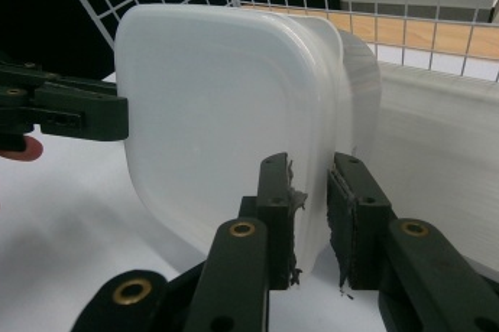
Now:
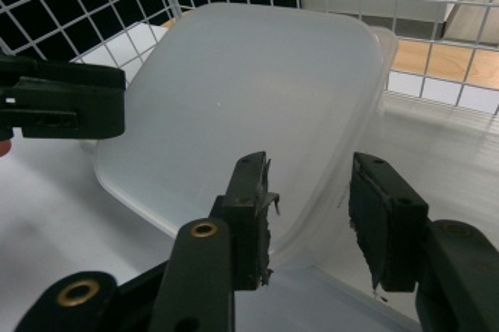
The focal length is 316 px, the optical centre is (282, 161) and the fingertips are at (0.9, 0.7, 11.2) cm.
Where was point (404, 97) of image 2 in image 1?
[446, 75]
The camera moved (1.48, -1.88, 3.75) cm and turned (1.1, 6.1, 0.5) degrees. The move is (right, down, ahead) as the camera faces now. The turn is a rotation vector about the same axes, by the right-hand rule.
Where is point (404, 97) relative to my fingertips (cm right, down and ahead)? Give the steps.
Same point in image 1: (446, 75)
Lens distortion: small
With the camera's turn undone = (446, 75) rotated by (-1.1, -6.1, -0.5) degrees = (404, 84)
Parallax in y = 84 − 97 = -13 px
Pixels from centre = 84 − 161 = -77 px
Depth = (focal length × move down − pixels from centre × move ahead) / parallax = (316 × (-1.88) − (-77) × 3.75) / (-13) = (-594.08 − (-288.75)) / (-13) = -305.33 / (-13) = 23.5 cm
Right of the camera = (x − centre x) × depth / focal length = (404 − 282) × 23.5 / 316 = 9.1 cm
Down from the camera = (y − centre y) × depth / focal length = (97 − 161) × 23.5 / 316 = -4.8 cm
From the fingertips = (right, down, depth) − fingertips = (9.1, -4.8, 23.5) − (0.9, 0.7, 11.2) = (8.2, -5.5, 12.3) cm
If I closed now, would that point be between the fingertips? no
